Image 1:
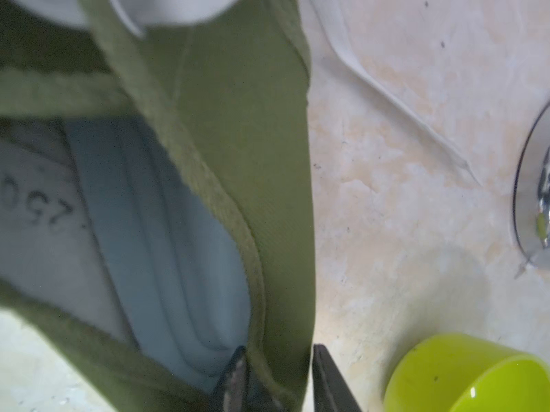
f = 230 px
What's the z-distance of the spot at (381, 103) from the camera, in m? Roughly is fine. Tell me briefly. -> It's about 0.14 meters away.
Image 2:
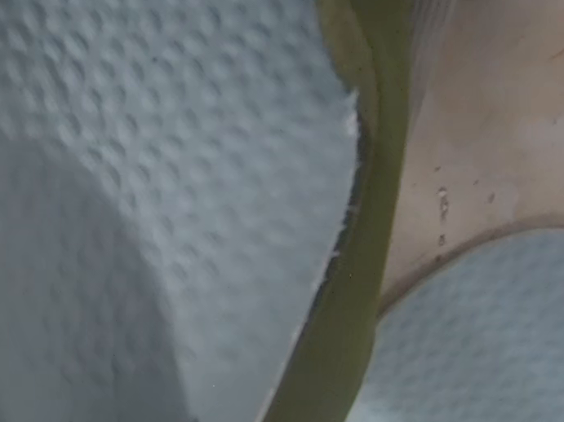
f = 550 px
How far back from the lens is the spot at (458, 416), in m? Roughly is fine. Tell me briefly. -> That's 0.20 meters.
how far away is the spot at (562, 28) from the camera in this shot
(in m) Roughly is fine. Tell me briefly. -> The depth is 0.18 meters.
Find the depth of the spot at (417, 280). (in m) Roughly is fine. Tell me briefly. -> 0.19 meters or so.
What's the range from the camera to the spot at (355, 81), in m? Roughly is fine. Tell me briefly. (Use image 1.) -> It's about 0.13 meters away.
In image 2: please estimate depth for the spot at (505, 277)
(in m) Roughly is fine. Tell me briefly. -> Around 0.19 meters.
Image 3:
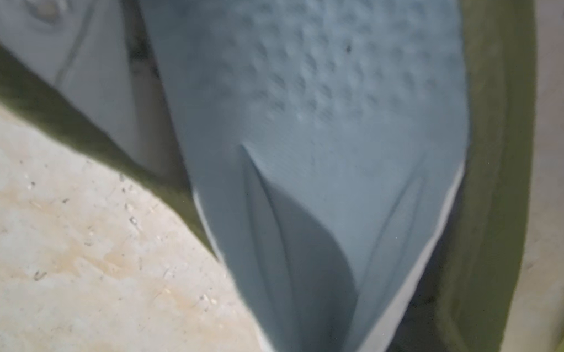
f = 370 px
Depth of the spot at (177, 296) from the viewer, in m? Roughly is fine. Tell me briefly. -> 0.18 meters from the camera.
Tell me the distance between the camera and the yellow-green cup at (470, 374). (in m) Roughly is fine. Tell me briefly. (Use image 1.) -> 0.12 meters or so.
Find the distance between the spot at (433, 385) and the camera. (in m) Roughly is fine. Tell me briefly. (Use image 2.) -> I'd say 0.20 meters.
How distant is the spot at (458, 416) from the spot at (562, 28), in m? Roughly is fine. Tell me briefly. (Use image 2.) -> Straight line: 0.11 meters.
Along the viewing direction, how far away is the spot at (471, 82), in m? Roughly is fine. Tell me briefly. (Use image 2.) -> 0.19 meters from the camera.
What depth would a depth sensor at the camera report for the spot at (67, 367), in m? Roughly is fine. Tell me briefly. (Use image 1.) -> Roughly 0.11 meters from the viewpoint.
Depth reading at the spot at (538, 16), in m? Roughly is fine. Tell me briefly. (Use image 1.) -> 0.16 meters from the camera.
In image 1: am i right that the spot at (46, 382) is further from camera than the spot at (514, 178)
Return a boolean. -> false
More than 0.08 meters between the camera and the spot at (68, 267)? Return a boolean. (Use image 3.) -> true
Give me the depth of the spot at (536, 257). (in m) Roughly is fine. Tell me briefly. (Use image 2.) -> It's 0.19 meters away.
